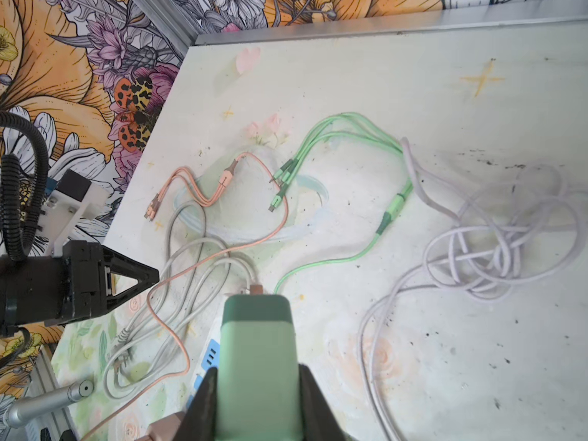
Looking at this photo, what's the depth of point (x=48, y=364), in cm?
Looks like 47.5 cm.
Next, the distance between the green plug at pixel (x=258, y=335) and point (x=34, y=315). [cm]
About 23.5 cm apart.
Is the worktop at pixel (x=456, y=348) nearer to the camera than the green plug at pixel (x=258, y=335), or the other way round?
The green plug is closer to the camera.
